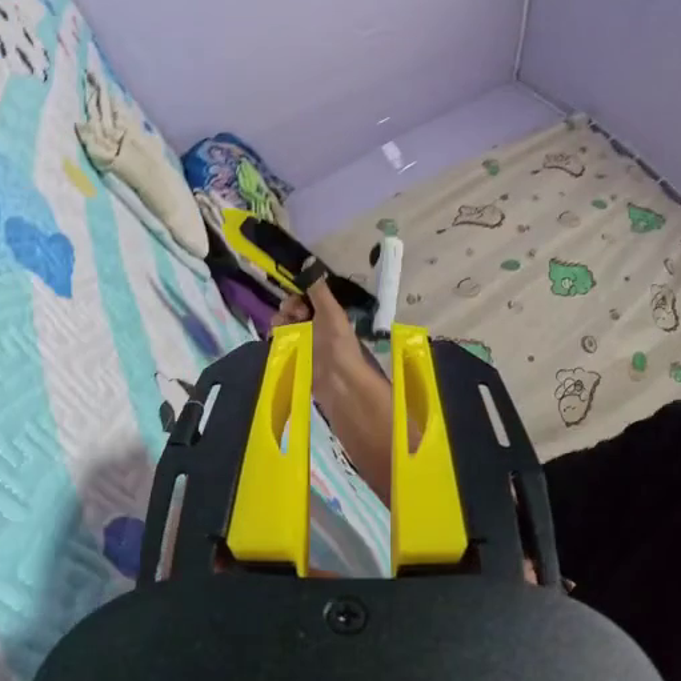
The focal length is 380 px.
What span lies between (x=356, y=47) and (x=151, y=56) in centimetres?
109.6

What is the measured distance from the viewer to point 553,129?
2.071 metres

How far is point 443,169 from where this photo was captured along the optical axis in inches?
85.50

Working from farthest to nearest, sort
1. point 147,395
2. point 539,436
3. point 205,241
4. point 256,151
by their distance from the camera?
point 256,151 → point 539,436 → point 205,241 → point 147,395

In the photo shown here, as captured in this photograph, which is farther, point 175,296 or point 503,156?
point 503,156

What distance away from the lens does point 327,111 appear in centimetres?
197.3

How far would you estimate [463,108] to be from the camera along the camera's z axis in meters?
2.386

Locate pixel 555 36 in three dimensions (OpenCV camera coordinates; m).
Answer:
(1.496, -2.137, 1.836)

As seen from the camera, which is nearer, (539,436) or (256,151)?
(539,436)

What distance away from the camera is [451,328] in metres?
1.748

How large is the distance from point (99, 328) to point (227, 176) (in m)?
1.565

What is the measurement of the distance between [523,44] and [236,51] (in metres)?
2.209

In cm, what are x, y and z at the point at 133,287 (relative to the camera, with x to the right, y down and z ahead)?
(-25.3, -6.3, 41.8)

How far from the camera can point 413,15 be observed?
5.357 ft

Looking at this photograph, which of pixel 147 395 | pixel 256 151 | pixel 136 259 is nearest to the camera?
pixel 147 395

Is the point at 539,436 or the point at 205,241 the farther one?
the point at 539,436

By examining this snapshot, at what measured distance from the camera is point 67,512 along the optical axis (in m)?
0.142

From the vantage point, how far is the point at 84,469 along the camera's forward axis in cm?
17.4

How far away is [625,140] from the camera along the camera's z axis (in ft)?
6.350

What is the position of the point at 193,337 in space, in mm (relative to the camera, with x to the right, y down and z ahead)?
(-219, -3, 538)

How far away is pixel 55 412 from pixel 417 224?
2.056 meters

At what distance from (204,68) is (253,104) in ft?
1.160

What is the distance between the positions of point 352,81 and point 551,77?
1.614m
